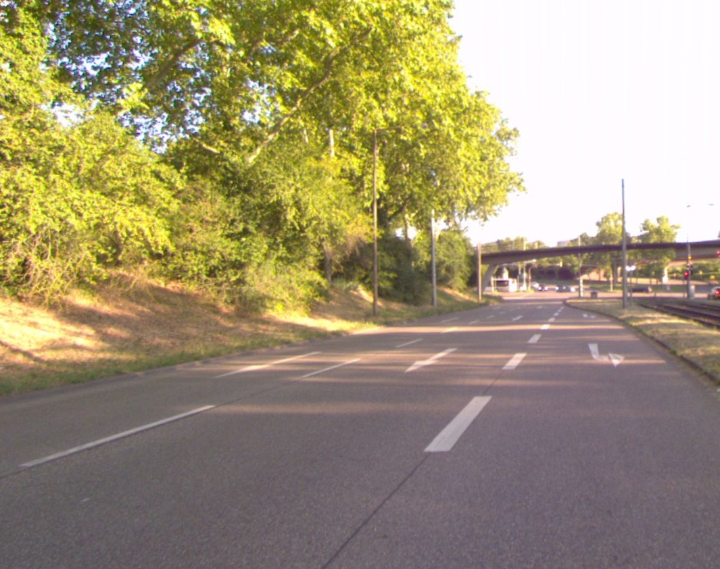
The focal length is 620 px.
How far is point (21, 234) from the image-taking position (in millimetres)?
19311

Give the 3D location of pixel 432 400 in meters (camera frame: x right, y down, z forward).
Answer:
(1.15, 1.77, 9.51)

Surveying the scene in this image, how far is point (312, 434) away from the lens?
794 centimetres

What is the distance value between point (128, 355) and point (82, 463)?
33.2ft

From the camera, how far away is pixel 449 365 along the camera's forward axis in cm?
1378

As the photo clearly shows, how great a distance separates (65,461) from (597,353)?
10539 mm

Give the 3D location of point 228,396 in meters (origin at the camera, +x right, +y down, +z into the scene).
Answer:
(-1.97, 1.90, 11.68)

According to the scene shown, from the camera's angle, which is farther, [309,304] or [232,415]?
[309,304]

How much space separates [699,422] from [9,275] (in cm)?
1803

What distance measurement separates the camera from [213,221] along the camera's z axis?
26585 mm

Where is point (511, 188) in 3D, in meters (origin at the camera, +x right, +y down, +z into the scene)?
(16.42, -10.43, 65.30)

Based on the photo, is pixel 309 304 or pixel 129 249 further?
pixel 309 304

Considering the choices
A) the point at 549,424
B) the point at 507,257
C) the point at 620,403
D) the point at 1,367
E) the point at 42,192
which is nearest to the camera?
the point at 549,424

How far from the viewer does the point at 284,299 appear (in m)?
26.9

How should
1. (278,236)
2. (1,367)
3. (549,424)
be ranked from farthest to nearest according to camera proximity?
(278,236) → (1,367) → (549,424)

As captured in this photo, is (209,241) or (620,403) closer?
(620,403)

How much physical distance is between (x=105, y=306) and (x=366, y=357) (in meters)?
8.61

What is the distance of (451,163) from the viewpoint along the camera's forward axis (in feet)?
140

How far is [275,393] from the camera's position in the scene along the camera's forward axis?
11.7 meters

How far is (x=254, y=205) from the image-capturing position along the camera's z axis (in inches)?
1122

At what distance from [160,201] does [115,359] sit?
465 centimetres

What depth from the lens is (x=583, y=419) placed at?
726 centimetres

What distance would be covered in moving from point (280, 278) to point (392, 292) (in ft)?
56.5
